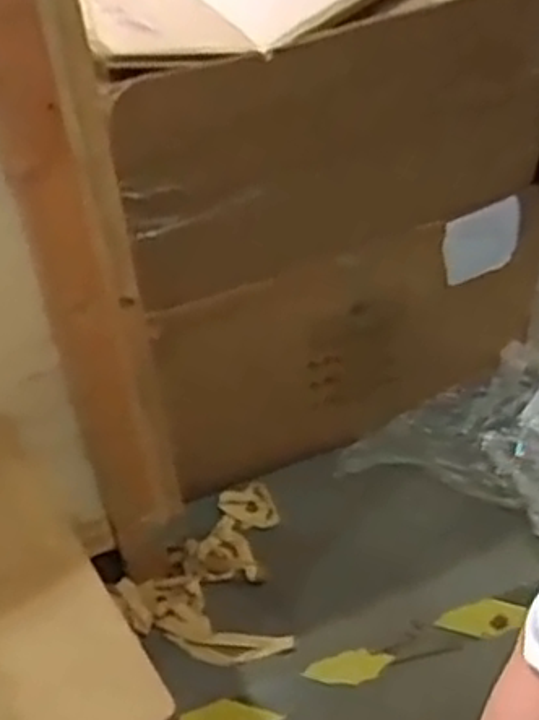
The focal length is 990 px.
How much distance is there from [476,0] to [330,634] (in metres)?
0.667

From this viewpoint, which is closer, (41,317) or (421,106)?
(41,317)

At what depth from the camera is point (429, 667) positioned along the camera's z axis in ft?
3.461

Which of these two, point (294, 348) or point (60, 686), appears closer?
point (60, 686)

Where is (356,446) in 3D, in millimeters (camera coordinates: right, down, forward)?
(113, 113, 1285)

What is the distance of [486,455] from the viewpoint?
1239 mm

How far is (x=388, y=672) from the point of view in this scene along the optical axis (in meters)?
1.052

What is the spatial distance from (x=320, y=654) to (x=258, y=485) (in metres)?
0.258

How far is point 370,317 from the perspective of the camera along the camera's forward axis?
1.175 meters

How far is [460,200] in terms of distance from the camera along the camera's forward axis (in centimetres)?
130.2

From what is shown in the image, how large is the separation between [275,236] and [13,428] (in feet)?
1.479

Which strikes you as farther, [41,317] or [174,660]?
[174,660]

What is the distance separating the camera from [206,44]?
1024mm

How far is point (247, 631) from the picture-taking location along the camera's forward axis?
42.73 inches

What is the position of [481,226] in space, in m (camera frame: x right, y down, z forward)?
(0.246, -0.152, 1.180)

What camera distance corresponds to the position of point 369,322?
1179mm

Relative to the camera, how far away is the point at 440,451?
49.84 inches

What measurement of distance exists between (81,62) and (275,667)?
64.9 centimetres

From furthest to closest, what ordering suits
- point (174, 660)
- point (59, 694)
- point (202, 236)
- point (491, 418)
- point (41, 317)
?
1. point (491, 418)
2. point (202, 236)
3. point (174, 660)
4. point (41, 317)
5. point (59, 694)

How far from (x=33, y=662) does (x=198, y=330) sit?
0.465m

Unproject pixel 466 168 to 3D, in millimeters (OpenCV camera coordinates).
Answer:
(242, -233, 1255)

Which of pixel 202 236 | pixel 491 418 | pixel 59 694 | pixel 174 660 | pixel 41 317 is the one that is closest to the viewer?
pixel 59 694

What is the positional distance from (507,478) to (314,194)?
418 mm
